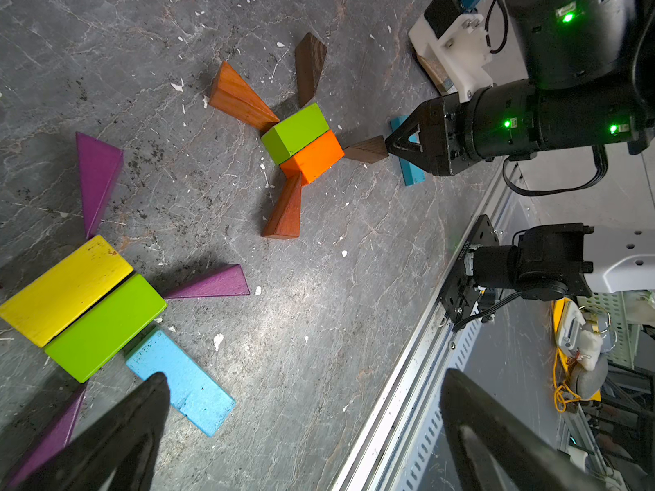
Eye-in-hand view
camera to the spot at pixel 323,373 distance pls
Roughly 11.5 in from the viewpoint.
Give me the range from the camera to the spot at pixel 103,153.
Maybe 6.4 in.
Estimate the real-world distance between the spot at pixel 323,373 and the spot at pixel 103,153.
About 10.3 in, straight-line.
Camera-to-spot at pixel 303,234 range?
Close to 11.3 in.
Is the spot at pixel 277,141 less than 6.3 in from the camera? Return a boolean.
false
How much more depth does the spot at pixel 204,219 have than the spot at pixel 593,56?
I'd say 2.3 in.
How far do you reckon the spot at pixel 204,219 is from the spot at pixel 303,234?
Around 4.0 in, point to point.
